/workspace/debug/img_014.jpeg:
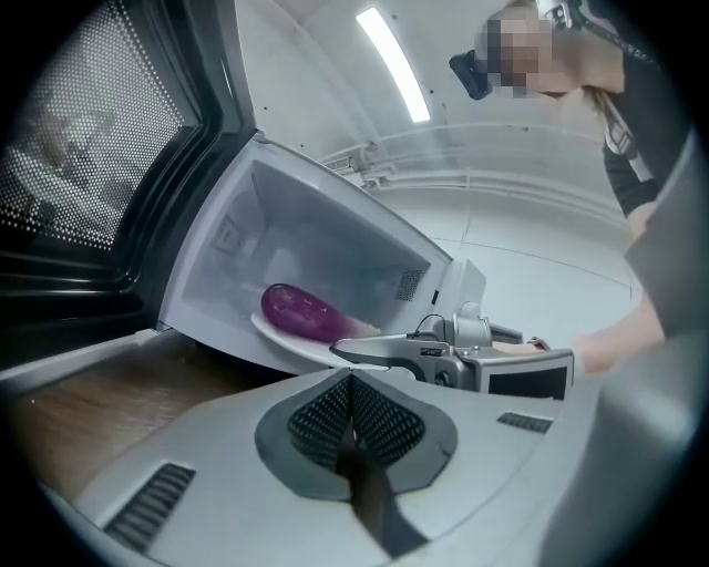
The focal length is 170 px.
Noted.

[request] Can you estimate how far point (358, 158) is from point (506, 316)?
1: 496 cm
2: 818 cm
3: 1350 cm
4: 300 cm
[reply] 4
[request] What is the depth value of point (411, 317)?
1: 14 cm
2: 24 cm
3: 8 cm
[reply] 2
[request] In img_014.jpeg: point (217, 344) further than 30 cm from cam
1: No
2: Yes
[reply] 1
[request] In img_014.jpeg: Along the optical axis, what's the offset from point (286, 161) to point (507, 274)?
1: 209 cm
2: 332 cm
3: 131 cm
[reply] 3
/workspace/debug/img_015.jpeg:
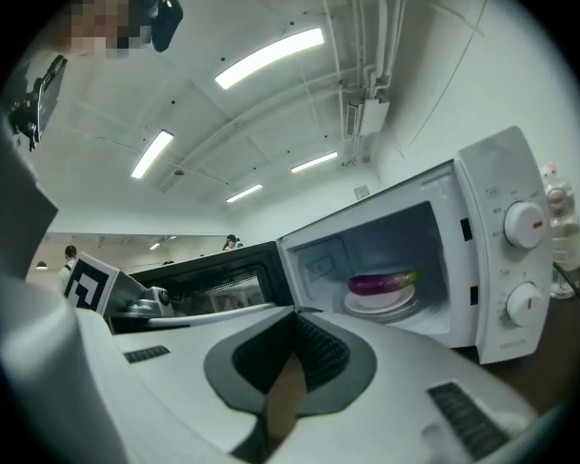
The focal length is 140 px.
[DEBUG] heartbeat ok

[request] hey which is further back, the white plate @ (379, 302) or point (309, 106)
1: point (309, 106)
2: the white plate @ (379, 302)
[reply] 1
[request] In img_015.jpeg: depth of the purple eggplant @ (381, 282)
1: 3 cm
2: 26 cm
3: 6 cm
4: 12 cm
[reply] 2
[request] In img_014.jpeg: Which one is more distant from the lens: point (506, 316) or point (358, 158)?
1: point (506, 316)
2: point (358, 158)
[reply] 2
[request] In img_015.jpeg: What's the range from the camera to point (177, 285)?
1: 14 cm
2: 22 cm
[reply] 2
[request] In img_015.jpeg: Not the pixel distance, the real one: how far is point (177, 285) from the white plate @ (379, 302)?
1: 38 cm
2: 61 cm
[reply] 1
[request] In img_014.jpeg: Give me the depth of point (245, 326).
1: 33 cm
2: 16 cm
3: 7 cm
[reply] 2
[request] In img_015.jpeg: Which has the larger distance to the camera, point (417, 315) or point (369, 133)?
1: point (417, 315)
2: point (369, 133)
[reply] 2
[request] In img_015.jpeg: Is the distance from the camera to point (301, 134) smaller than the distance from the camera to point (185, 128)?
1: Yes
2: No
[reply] 2
